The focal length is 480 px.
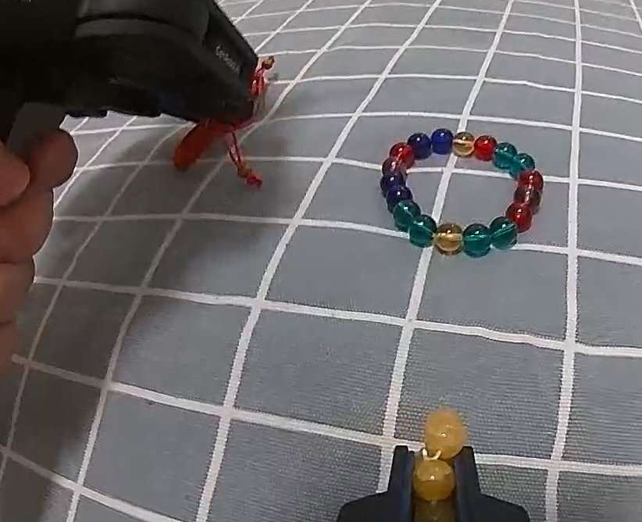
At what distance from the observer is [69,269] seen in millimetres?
196

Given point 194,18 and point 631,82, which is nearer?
point 194,18

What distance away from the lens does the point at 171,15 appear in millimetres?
111

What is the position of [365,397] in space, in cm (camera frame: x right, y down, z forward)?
(1.2, 3.8, 13.2)

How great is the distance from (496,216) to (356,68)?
0.133m

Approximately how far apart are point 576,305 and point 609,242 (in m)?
0.032

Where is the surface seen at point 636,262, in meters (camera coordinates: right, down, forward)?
(0.106, -0.003, 0.139)

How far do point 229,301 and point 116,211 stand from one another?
9.0 centimetres

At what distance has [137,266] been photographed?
18.5cm

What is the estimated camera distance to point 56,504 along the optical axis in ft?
0.439

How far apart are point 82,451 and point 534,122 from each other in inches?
8.74

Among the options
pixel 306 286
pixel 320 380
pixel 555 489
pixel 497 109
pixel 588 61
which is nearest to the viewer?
pixel 555 489

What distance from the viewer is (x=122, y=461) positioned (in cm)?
13.7

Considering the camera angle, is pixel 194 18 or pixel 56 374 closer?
pixel 194 18

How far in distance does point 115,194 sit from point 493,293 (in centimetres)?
18.0

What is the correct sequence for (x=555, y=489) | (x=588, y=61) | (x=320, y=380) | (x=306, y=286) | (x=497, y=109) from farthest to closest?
(x=588, y=61), (x=497, y=109), (x=306, y=286), (x=320, y=380), (x=555, y=489)

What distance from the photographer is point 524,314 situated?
0.448ft

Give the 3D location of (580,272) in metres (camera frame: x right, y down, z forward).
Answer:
(0.084, 0.002, 0.141)

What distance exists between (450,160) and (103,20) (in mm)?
138

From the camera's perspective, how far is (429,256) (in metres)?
0.157

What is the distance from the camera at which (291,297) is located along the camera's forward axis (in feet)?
0.520

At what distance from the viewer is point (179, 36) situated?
0.384ft
